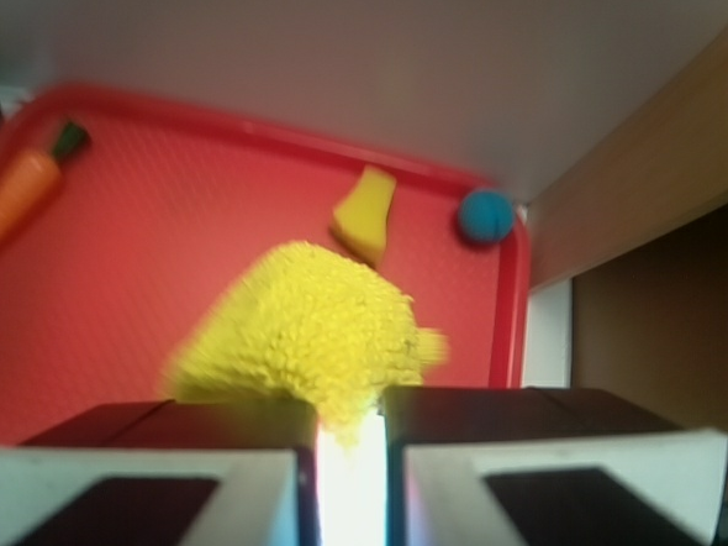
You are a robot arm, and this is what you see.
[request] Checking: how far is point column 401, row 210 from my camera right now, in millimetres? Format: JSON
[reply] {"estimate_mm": 330}
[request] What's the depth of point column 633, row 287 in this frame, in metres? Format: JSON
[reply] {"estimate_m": 0.263}
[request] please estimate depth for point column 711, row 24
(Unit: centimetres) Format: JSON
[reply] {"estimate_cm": 18.5}
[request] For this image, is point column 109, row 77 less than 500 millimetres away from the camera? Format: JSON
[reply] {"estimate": true}
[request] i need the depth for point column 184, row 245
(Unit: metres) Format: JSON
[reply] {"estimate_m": 0.292}
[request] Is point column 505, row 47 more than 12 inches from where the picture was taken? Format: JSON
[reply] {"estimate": false}
